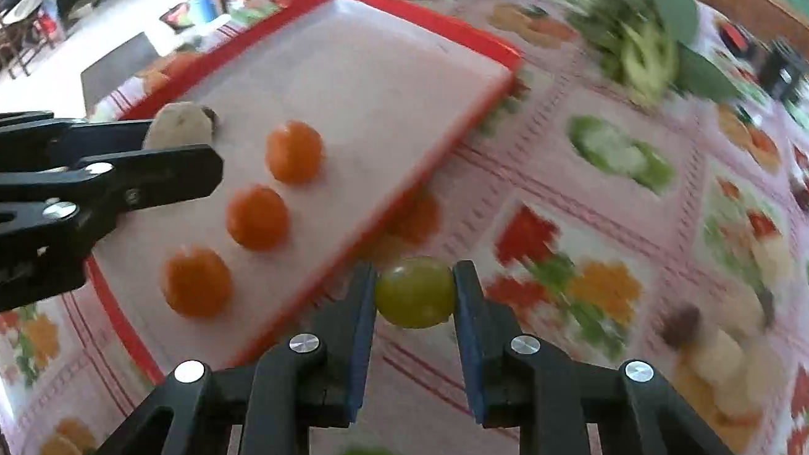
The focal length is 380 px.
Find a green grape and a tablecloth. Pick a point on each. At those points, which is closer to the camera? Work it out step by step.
Green grape: pixel (414, 291), depth ≈ 10.7 cm
Tablecloth: pixel (598, 208), depth ≈ 20.4 cm
Comparison: 10.7 < 20.4
Closer: green grape
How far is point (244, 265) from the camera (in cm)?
18.2
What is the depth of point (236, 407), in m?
0.062
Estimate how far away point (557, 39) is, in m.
0.313
